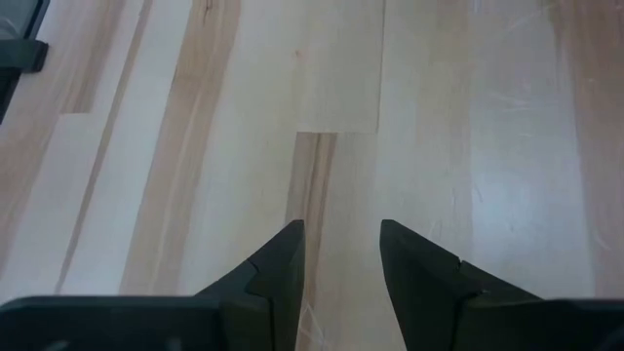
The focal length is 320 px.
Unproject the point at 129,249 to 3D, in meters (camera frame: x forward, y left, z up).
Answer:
(0.178, 0.104, -0.040)

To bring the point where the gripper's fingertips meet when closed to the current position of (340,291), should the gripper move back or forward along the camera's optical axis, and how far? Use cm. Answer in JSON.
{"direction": "forward", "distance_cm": 3.6}

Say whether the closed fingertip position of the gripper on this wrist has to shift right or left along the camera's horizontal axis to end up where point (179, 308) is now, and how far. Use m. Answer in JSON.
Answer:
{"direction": "left", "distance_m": 0.025}

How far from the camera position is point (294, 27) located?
7.63 inches

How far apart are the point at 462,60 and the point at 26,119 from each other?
11.52 inches

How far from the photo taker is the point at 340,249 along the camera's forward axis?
15.0 cm

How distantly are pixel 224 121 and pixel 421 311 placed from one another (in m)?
0.151

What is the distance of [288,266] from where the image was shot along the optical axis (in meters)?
0.071

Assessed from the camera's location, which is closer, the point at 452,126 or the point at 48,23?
the point at 452,126

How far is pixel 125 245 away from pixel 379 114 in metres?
0.159

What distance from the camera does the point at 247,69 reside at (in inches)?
7.60

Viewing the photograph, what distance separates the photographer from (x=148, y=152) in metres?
0.193

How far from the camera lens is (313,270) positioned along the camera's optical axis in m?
0.151

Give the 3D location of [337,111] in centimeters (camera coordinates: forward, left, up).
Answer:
(17.1, -1.3, 3.5)

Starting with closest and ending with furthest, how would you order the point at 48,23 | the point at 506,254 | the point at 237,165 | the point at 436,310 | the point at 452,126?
the point at 436,310
the point at 506,254
the point at 452,126
the point at 237,165
the point at 48,23

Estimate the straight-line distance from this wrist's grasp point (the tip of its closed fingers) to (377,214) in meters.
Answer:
0.046

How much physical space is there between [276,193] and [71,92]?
0.587 feet

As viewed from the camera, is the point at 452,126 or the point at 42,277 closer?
the point at 452,126

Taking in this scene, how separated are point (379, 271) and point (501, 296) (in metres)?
0.088

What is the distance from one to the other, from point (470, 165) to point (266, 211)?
0.102 m

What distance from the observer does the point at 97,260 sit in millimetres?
180

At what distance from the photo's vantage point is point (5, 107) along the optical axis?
23.7 centimetres

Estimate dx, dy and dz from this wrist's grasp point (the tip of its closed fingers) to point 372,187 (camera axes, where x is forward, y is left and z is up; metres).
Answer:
(0.046, -0.019, 0.014)

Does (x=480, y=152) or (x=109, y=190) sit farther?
(x=109, y=190)

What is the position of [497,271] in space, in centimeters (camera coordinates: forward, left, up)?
(13.3, -7.8, -4.0)

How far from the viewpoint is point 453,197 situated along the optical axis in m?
0.145

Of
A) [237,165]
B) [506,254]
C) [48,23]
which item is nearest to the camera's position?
[506,254]
